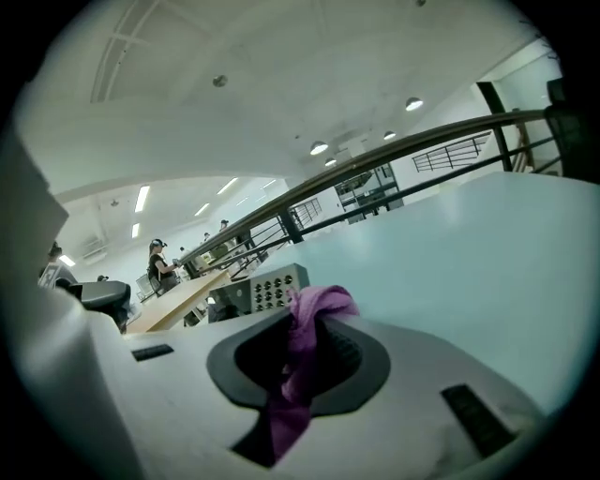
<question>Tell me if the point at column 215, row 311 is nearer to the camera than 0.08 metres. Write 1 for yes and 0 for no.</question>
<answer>0</answer>
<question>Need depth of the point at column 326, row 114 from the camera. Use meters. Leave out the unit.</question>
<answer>3.28</answer>
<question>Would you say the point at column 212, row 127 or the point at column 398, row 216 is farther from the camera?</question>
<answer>point at column 212, row 127</answer>
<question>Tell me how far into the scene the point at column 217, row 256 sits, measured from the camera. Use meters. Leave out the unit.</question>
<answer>2.19</answer>
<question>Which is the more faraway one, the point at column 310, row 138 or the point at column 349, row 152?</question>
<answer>point at column 349, row 152</answer>
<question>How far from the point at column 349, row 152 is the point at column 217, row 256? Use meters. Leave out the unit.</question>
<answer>6.16</answer>
